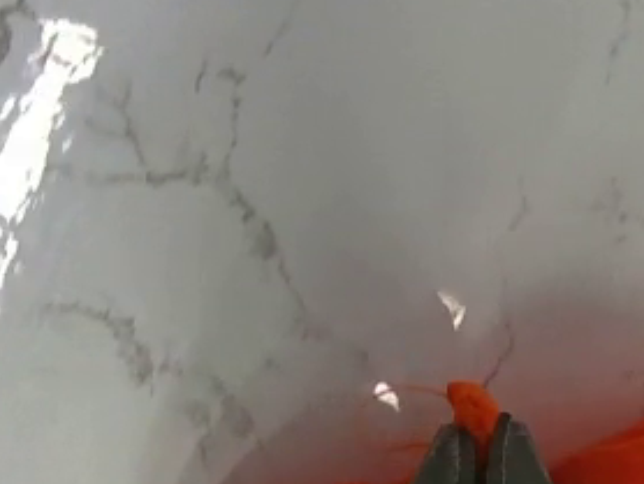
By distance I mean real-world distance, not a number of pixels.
The point at (186, 378) lies at a distance from the point at (149, 355) of about 0.007 m.
A straight line from the point at (186, 96) to the point at (130, 235) would be 0.023 m long.
The actual distance between the point at (601, 362) and the point at (286, 279) is close to 0.062 m.
From the lens, the point at (130, 235) is about 0.150 m away.
The depth of the point at (149, 355) is 0.156 m.
